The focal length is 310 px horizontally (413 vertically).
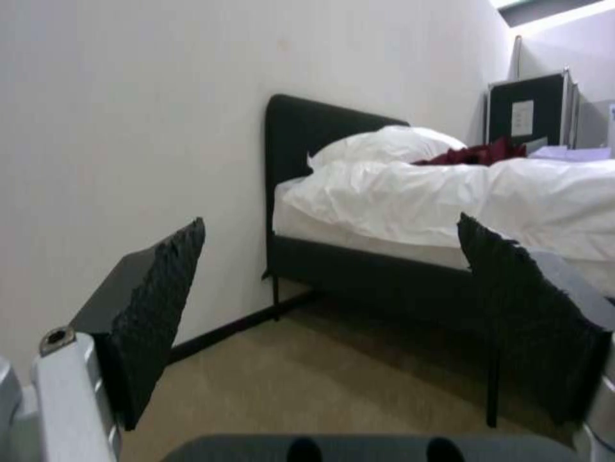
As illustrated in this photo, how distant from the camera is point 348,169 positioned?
1.24 m

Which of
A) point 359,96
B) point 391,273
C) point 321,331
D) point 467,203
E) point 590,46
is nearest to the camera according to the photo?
point 467,203

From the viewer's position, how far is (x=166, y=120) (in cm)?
117.3

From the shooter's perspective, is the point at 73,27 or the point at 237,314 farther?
the point at 237,314

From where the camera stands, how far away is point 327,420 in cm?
93.9

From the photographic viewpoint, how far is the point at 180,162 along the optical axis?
1.22m

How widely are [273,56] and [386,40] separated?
105.8 cm

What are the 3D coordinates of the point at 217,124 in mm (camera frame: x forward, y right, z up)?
(1322, -383, 340)

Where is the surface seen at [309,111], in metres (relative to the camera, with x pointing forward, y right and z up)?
(1.631, 0.007, 0.466)

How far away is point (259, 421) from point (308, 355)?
362mm

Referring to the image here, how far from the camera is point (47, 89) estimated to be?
36.35 inches

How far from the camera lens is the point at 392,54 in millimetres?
2258

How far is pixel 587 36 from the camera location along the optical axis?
405.6cm

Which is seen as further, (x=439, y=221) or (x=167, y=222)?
(x=167, y=222)

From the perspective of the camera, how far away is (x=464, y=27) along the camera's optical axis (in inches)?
127.63

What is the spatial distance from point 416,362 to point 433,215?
47.4cm

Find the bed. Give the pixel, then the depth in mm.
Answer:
[449, 193], 916 mm

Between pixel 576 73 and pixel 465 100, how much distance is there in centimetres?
206.8
